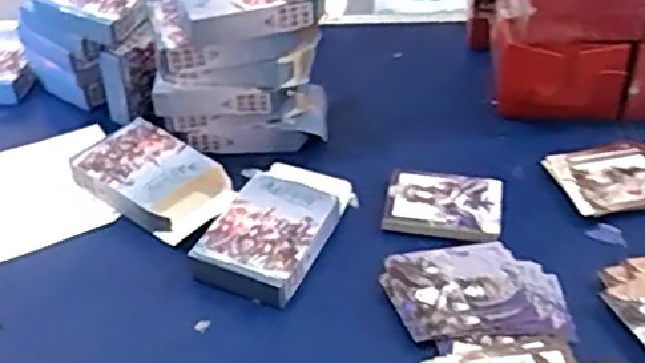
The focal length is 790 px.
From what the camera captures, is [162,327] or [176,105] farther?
[176,105]

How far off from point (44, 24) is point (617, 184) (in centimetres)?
51.3

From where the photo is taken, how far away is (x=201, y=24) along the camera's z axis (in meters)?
0.612

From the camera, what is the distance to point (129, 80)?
719 mm

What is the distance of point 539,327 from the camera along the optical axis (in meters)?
0.549

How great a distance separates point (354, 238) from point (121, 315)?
182 millimetres

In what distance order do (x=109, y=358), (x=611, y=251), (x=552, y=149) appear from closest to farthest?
(x=109, y=358)
(x=611, y=251)
(x=552, y=149)

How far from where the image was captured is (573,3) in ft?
2.254

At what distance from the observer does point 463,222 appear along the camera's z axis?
62.1cm

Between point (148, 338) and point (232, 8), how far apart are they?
0.253m

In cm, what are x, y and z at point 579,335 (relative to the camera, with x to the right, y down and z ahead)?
(17.9, 10.7, 55.2)

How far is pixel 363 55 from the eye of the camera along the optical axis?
0.856 metres

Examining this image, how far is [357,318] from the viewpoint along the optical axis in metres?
0.561

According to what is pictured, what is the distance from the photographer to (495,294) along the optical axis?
0.567 m

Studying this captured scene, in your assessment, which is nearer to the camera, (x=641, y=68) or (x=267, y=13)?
(x=267, y=13)

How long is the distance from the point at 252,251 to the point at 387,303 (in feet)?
0.345

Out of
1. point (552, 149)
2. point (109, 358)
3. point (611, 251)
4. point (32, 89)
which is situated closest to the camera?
point (109, 358)

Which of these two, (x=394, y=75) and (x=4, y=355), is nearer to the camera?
(x=4, y=355)

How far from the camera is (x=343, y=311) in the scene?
0.567 metres

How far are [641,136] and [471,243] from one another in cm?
22.9

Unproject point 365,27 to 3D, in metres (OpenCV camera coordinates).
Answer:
(0.049, -0.176, 0.897)

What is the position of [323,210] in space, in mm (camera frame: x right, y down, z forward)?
(1, 22, 616)

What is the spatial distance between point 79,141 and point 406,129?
0.301 meters
